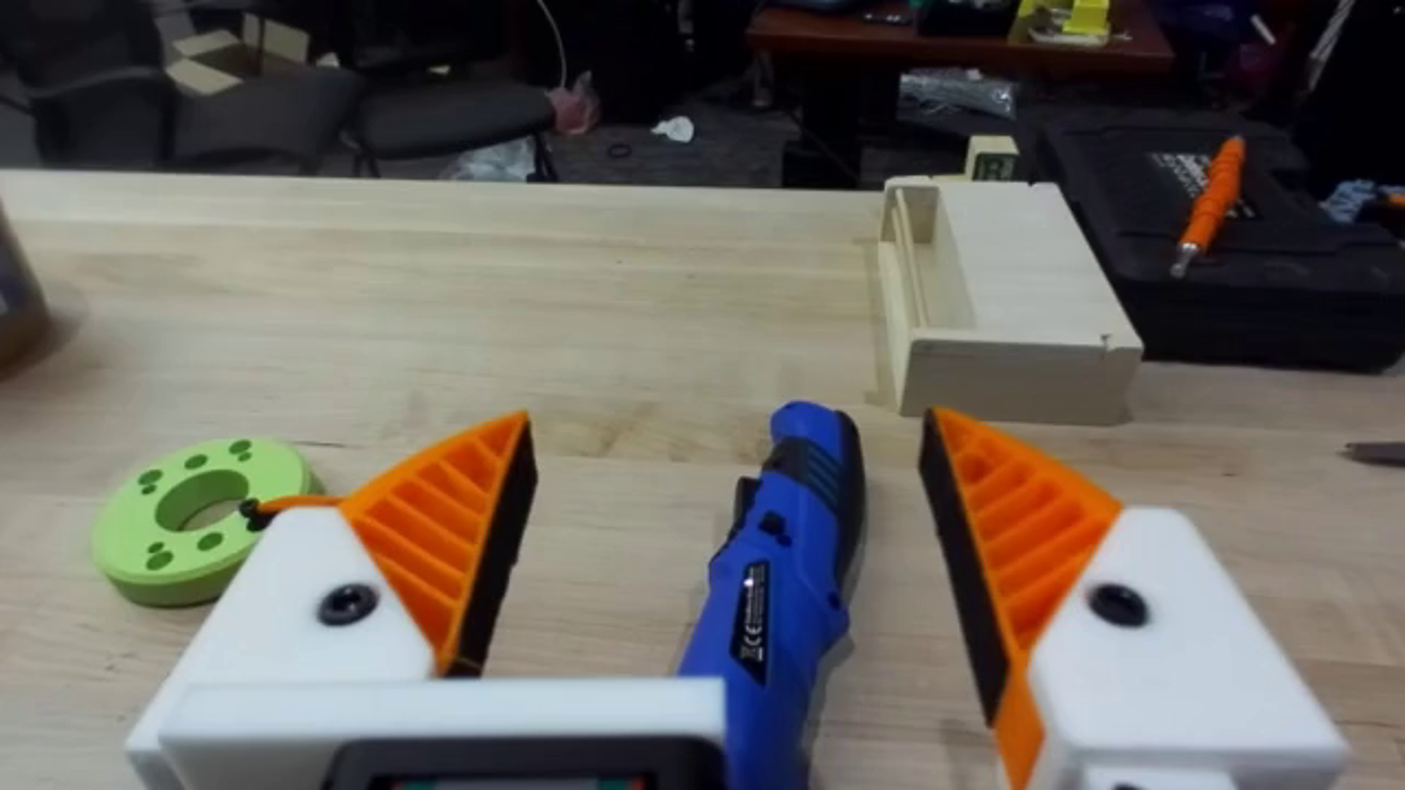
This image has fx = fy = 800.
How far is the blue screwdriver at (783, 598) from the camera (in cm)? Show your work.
Actual span ≈ 5.4 cm
Edge pixels: (707, 579), (848, 615)
Span in the image = √((848 − 707)² + (615 − 579)²) = 146 px
Depth = focal length × actual span ÷ span in the image = 800 × 5.4 ÷ 146 = 29.6 cm
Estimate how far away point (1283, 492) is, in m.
0.383
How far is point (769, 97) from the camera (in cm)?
324.1
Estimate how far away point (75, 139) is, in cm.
148.0
